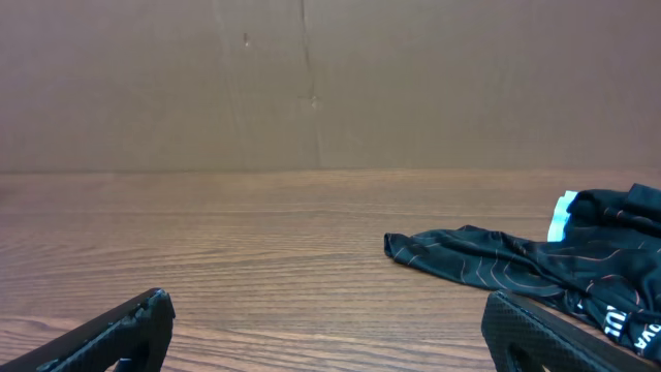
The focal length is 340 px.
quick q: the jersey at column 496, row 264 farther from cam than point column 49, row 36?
no
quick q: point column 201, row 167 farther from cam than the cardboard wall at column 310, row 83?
yes
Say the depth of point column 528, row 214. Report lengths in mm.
I'd say 456 mm.
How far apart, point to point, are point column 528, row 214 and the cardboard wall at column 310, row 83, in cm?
The distance is about 39.0 cm.
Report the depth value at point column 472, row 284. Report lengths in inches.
It's roughly 13.5 in from the lens.
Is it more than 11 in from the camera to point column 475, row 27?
yes
